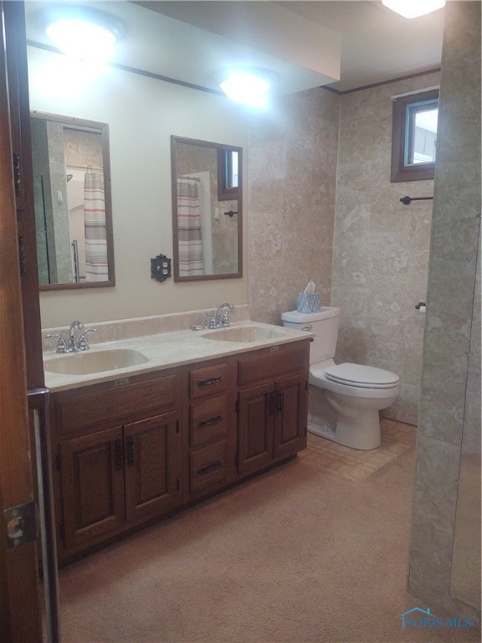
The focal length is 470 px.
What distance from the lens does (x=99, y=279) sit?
7.88 feet

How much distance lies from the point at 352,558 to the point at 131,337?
1.52 m

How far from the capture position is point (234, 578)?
74.4 inches

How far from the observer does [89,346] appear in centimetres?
236

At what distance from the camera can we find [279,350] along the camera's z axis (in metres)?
2.61

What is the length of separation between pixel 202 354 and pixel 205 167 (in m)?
1.20

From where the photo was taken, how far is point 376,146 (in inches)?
134

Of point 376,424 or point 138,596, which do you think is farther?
point 376,424

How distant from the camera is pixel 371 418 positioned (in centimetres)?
307

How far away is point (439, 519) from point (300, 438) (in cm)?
123

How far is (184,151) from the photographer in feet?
8.77

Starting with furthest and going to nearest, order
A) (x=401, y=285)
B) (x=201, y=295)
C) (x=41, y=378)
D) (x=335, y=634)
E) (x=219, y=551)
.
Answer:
(x=401, y=285) > (x=201, y=295) > (x=219, y=551) > (x=335, y=634) > (x=41, y=378)

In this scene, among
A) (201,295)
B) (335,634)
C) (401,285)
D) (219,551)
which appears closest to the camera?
(335,634)

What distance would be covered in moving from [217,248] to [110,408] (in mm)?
1327

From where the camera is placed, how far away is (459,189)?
1511 mm

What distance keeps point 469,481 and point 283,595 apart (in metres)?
0.82

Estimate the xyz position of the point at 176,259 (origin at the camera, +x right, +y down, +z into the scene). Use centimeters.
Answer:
(-37, -36, 271)

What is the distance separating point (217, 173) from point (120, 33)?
0.99 m

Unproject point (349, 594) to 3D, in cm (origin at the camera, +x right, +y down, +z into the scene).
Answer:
(42, 105, 180)

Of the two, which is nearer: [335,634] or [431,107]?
[335,634]

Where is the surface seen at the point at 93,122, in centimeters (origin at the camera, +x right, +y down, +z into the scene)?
(-72, -97, 228)

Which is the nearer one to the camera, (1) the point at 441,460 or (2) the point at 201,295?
(1) the point at 441,460

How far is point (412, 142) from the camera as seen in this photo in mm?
3291
